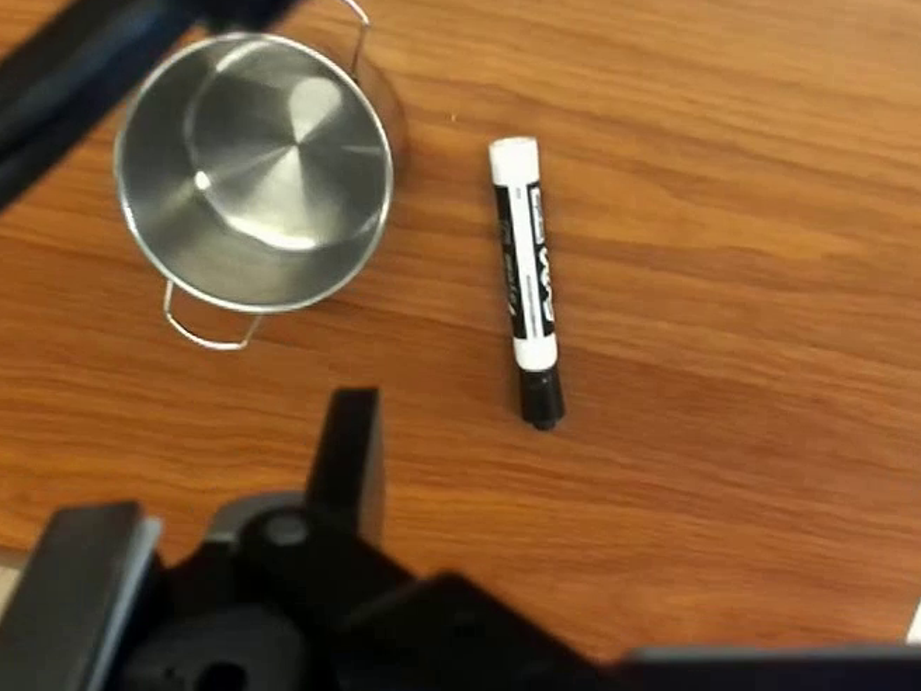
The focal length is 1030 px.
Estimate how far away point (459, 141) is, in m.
0.42
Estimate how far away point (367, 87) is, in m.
0.39
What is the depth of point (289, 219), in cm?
43.1
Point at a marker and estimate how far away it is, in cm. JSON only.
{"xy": [514, 149], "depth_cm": 40.3}
